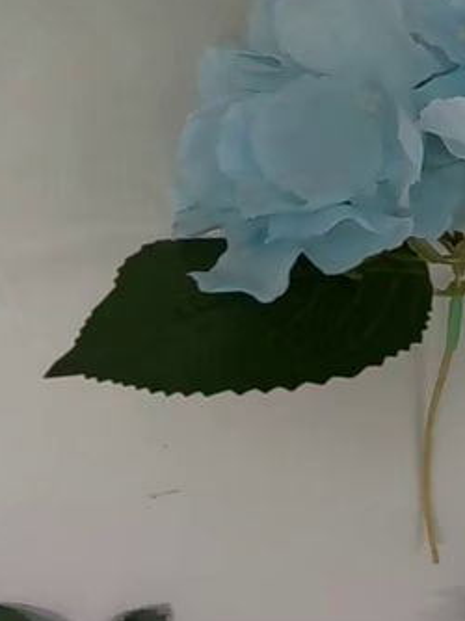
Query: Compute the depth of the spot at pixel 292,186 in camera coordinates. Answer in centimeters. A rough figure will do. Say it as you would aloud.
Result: Eighteen centimetres
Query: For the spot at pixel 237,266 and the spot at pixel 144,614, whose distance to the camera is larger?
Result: The spot at pixel 144,614
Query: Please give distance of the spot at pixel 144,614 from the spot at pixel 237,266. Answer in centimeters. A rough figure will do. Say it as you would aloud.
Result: Twenty-seven centimetres
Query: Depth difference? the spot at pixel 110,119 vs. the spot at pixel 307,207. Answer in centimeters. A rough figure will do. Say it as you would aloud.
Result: Five centimetres
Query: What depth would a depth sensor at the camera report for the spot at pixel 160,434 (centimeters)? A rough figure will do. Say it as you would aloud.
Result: Thirty-one centimetres
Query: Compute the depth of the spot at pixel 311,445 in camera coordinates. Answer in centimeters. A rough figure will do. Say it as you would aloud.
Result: Thirty-two centimetres
